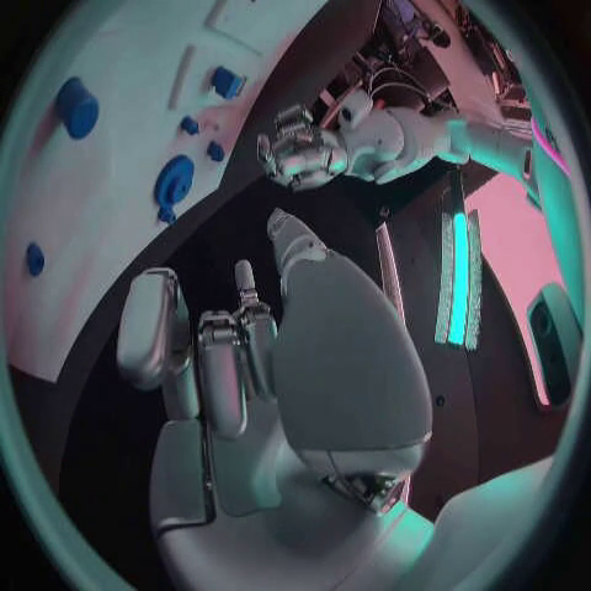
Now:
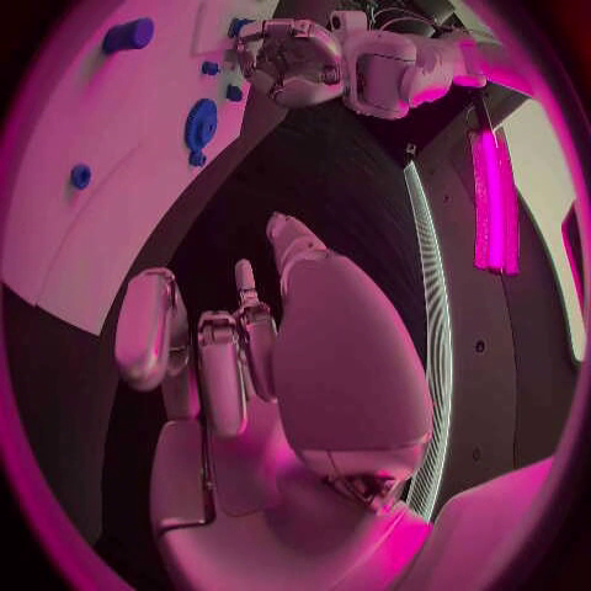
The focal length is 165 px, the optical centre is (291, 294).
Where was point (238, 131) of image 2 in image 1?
[215, 187]
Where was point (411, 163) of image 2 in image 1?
[384, 224]
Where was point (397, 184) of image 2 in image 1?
[368, 242]
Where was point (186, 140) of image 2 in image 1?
[156, 198]
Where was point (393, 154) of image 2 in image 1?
[367, 214]
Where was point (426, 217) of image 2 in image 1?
[393, 276]
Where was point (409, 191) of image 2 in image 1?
[379, 250]
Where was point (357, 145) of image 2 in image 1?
[335, 203]
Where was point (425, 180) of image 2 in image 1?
[395, 243]
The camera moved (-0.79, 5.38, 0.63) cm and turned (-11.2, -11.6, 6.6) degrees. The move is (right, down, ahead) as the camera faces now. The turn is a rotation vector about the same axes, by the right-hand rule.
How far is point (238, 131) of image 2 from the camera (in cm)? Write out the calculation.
In image 1: (215, 187)
Lens distortion: too large to triangulate
Depth: about 28.0 cm
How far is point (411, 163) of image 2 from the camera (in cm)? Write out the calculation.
In image 1: (384, 224)
Lens distortion: too large to triangulate
Depth: about 182.8 cm
